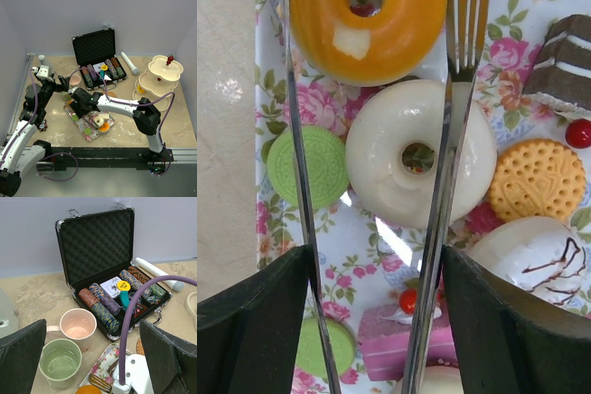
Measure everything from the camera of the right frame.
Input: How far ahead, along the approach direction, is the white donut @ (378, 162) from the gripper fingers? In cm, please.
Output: Approx. 3.8 centimeters.
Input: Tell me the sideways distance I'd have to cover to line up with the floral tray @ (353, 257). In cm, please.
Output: Left by 1.4 centimeters.
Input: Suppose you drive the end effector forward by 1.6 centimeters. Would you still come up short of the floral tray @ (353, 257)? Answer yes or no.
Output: Yes.
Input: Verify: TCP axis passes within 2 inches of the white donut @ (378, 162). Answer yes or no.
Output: Yes.
